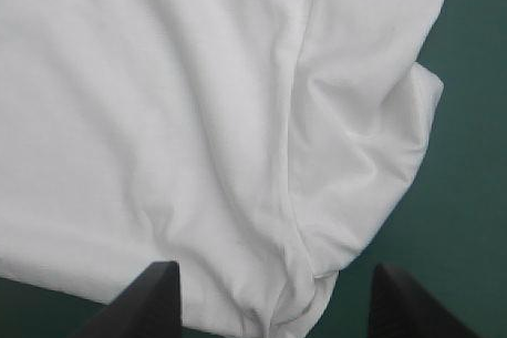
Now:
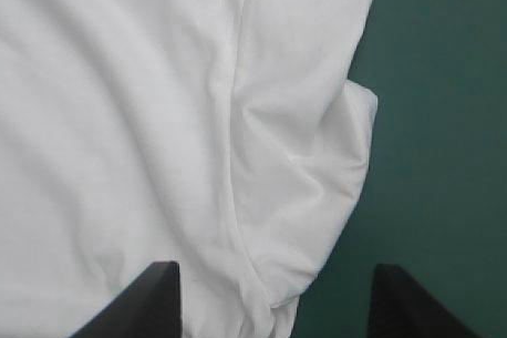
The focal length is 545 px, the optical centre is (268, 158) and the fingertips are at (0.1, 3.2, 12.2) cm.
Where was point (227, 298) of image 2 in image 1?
[270, 263]
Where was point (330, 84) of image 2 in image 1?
[398, 65]
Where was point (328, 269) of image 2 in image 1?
[368, 252]
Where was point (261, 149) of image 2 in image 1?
[321, 121]
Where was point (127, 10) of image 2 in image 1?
out of view
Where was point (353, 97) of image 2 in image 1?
[419, 80]
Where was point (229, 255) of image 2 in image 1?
[278, 221]
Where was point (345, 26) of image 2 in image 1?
[421, 7]
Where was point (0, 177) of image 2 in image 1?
[60, 120]
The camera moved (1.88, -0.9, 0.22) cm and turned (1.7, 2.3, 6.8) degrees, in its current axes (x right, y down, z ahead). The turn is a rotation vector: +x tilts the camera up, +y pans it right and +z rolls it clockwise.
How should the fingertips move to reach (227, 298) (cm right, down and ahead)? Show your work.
Match in image 1: (270, 263)
Lens distortion: small
Without the rotation = (270, 263) rotated by (-1.7, -2.3, -6.8) degrees = (262, 280)
Shift in x = 262 - 227 = 35 px
Pixels from centre = 262 - 268 = -6 px
Depth = (focal length * move right - pixels from centre * move ahead) / shift = (545 * 1.88 - (-6) * 0.22) / 35 = (1024.6 - (-1.32)) / 35 = 1025.92 / 35 = 29.3 cm
Right of the camera = (x - centre x) * depth / focal length = (227 - 268) * 29.3 / 545 = -2.2 cm
Down from the camera = (y - centre y) * depth / focal length = (298 - 158) * 29.3 / 545 = 7.5 cm
Offset = (right, down, depth) - fingertips = (-2.2, 7.5, 29.3) - (0.1, 3.2, 12.2) = (-2.3, 4.3, 17.1) cm
Would the fingertips close on that exact spot? no
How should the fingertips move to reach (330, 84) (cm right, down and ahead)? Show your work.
Match in image 1: (398, 65)
Lens distortion: small
Without the rotation = (398, 65) rotated by (-1.7, -2.3, -6.8) degrees = (364, 69)
Shift in x = 364 - 330 = 34 px
Pixels from centre = 364 - 268 = 96 px
Depth = (focal length * move right - pixels from centre * move ahead) / shift = (545 * 1.88 - 96 * 0.22) / 34 = (1024.6 - 21.12) / 34 = 1003.48 / 34 = 29.5 cm
Right of the camera = (x - centre x) * depth / focal length = (330 - 268) * 29.5 / 545 = 3.4 cm
Down from the camera = (y - centre y) * depth / focal length = (84 - 158) * 29.5 / 545 = -4.0 cm
Offset = (right, down, depth) - fingertips = (3.4, -4.0, 29.5) - (0.1, 3.2, 12.2) = (3.3, -7.2, 17.3) cm
Would the fingertips close on that exact spot? no
